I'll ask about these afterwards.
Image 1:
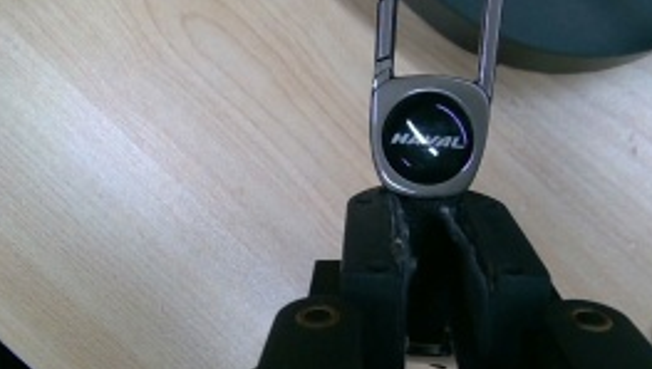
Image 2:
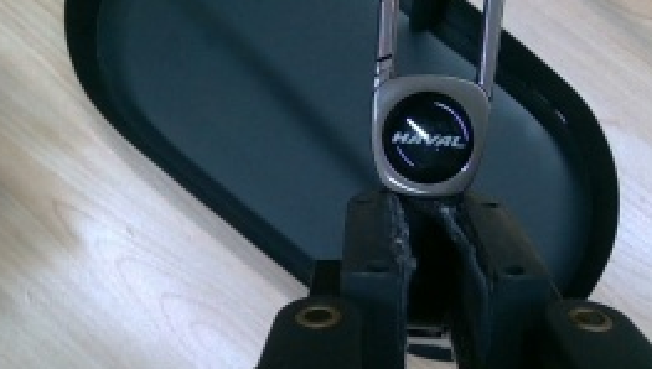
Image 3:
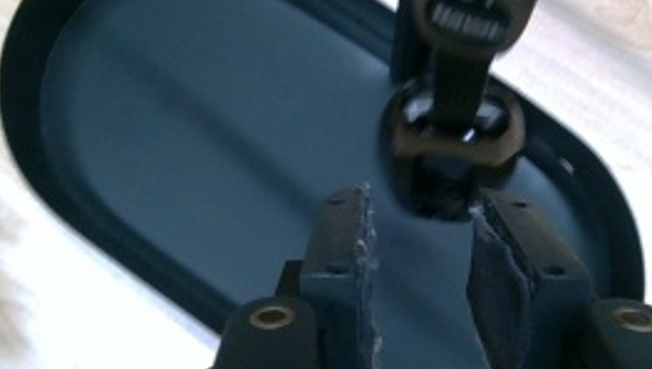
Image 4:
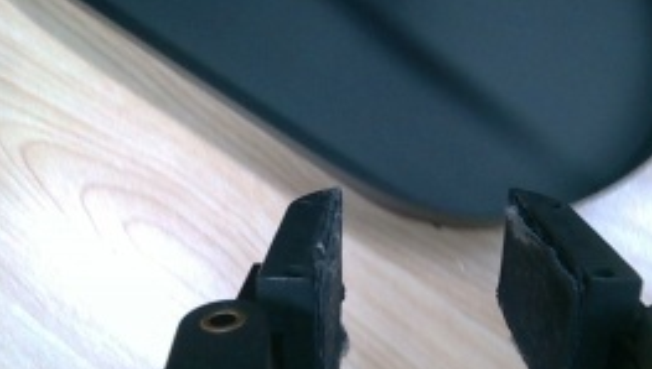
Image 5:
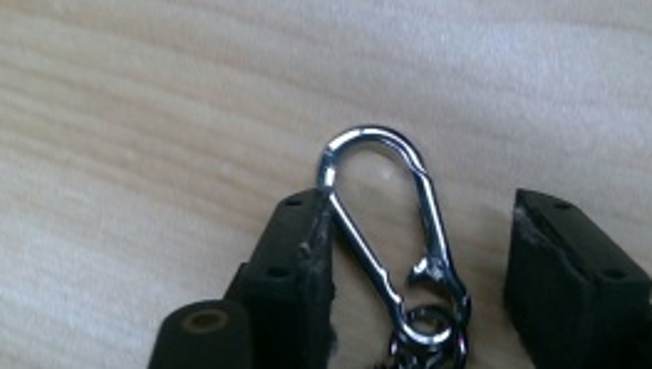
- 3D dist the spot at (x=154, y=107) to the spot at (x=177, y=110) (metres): 0.005
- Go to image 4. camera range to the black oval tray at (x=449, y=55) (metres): 0.200
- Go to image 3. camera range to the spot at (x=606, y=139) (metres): 0.249
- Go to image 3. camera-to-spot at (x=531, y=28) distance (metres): 0.261
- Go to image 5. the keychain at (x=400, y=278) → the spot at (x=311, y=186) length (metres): 0.026
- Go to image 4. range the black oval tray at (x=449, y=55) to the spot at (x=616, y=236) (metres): 0.089
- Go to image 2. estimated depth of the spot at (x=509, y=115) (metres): 0.278
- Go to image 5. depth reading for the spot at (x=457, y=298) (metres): 0.104
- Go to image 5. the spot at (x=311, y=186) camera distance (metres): 0.111
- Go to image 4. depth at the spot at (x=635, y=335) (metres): 0.069
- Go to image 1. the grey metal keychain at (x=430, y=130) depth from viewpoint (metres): 0.082
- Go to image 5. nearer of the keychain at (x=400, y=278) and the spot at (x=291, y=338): spot at (x=291, y=338)
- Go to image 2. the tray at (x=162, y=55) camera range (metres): 0.297
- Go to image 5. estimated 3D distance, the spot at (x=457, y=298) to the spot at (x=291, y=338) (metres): 0.044
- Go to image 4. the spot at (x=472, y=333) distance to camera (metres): 0.180
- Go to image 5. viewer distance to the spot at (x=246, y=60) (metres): 0.114
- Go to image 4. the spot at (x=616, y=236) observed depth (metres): 0.181
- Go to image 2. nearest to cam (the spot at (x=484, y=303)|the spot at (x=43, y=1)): spot at (x=484, y=303)
